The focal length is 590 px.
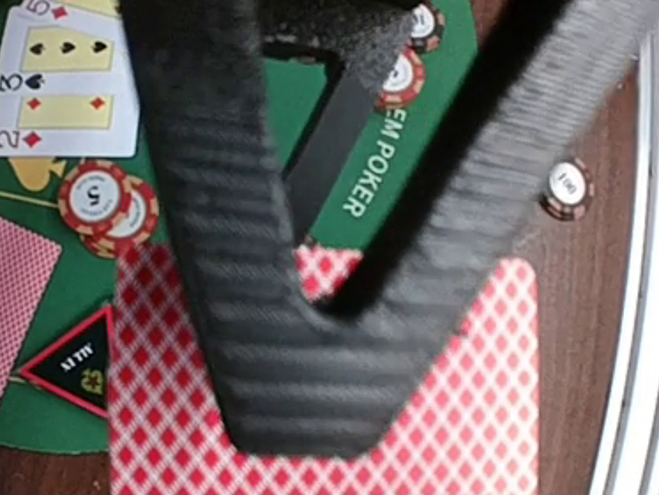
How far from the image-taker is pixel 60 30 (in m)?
0.32

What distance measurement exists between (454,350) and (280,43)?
75mm

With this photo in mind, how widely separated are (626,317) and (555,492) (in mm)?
118

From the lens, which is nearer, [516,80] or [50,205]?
[516,80]

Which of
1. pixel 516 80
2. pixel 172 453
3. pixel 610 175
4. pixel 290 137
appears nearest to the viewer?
pixel 516 80

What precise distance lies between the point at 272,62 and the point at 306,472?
0.953 ft

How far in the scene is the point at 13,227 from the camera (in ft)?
0.95

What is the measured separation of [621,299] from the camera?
0.35 meters

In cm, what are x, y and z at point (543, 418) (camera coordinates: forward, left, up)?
(32.4, -12.6, -9.9)

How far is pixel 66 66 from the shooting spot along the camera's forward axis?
1.022ft

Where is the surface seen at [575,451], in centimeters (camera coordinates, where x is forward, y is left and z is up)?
(32.4, -14.9, -12.2)

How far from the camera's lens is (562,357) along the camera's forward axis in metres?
0.33

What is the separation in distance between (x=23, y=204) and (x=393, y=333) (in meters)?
0.30

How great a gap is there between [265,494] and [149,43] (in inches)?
2.38

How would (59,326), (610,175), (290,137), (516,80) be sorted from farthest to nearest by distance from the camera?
(610,175), (290,137), (59,326), (516,80)

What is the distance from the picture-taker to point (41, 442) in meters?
0.27

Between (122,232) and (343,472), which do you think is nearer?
(343,472)

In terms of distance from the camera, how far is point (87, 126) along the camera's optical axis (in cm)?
30.7

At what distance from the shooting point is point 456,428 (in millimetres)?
83

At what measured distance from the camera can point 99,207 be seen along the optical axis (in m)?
0.29

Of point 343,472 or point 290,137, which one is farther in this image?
point 290,137

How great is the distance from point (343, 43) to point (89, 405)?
22.9 cm

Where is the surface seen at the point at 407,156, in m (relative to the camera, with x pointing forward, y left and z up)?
(0.335, -0.044, 0.052)
